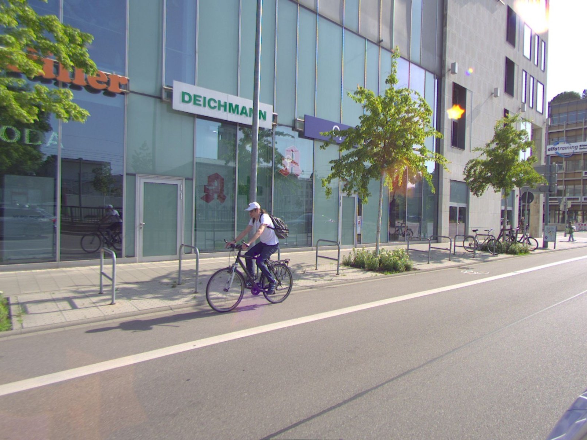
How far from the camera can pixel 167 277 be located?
8.42 meters

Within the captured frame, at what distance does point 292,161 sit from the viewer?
54.6ft

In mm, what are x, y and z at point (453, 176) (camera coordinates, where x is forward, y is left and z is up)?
(20946, -9286, 2431)

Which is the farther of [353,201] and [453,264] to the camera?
[353,201]

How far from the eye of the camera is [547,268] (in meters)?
11.5

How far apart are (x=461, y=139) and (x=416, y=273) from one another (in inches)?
581

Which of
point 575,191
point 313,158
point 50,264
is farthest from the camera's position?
point 575,191

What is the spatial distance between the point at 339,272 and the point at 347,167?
10.5 ft

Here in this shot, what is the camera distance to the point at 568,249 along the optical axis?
18.9 m

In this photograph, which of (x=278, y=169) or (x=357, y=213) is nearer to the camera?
(x=357, y=213)

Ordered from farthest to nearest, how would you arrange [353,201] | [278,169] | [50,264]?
[278,169]
[353,201]
[50,264]

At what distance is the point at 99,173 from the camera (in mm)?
9627

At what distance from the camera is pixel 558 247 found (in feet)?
65.9

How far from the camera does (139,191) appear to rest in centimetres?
1028

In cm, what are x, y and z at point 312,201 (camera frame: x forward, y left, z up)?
(1428, -76, 69)

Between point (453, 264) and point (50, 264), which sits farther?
point (453, 264)

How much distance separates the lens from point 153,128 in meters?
10.5

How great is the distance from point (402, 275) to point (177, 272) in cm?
597

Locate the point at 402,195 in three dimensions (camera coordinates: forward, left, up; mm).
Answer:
(22201, -6664, 1419)

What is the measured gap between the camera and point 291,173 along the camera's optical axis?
1741 cm

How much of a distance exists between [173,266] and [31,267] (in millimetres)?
3188

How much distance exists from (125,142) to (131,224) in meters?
2.15

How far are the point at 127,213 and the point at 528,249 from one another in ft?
57.8
